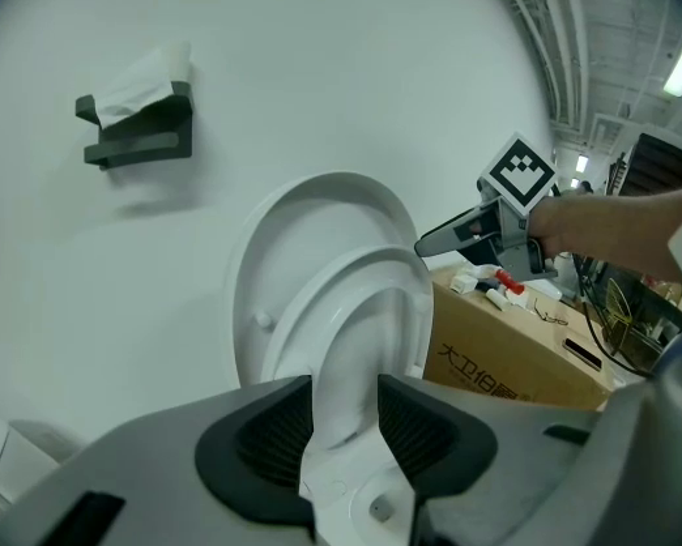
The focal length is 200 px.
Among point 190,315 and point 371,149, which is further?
point 371,149

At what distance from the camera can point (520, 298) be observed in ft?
2.29

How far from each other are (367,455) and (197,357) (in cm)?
48.1

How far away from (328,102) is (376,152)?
0.17 m

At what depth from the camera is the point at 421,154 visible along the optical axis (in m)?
0.54

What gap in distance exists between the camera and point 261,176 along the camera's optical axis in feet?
1.17

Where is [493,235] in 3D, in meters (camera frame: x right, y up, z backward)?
(0.191, 0.049, -0.209)

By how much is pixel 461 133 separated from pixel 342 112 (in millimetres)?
540

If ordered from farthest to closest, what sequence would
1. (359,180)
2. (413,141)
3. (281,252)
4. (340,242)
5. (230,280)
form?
1. (413,141)
2. (340,242)
3. (359,180)
4. (281,252)
5. (230,280)

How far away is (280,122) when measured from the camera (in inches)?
12.86

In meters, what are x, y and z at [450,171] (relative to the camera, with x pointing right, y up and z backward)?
(0.409, 0.389, -0.647)

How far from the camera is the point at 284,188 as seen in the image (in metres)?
0.19

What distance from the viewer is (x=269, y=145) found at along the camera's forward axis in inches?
13.33

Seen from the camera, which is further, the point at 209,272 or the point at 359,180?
the point at 209,272

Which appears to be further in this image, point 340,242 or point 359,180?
point 340,242

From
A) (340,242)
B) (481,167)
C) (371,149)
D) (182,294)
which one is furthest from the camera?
(481,167)

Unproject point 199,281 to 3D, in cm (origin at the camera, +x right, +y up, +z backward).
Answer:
(-29.8, -1.6, -36.6)

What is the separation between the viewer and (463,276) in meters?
0.73

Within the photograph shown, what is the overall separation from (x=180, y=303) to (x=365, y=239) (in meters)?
0.41

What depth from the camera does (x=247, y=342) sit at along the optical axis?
0.22 m

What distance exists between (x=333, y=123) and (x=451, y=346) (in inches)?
33.25

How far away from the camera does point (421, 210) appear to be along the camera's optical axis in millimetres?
648

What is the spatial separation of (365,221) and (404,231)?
0.09 metres
